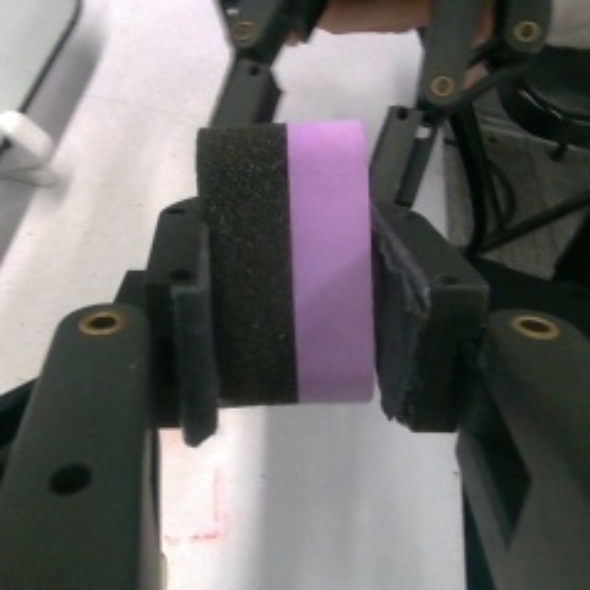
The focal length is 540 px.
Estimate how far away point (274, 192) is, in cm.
10.2
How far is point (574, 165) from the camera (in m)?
1.39
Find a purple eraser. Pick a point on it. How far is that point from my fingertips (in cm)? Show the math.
Where the fingertips would meet: pixel (277, 272), depth ~ 10.8 cm
Purple eraser: pixel (323, 143), depth ~ 10.1 cm
Ahead = object depth - fingertip depth = 10.1 - 10.8 = -0.7 cm
Right of the fingertips ~ 0.9 cm
Down from the fingertips ~ -2.4 cm
Total distance = sqrt(ahead**2 + right**2 + down**2) = sqrt((-0.7)**2 + 0.9**2 + (-2.4)**2) = 2.7 cm
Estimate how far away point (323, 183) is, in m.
0.10
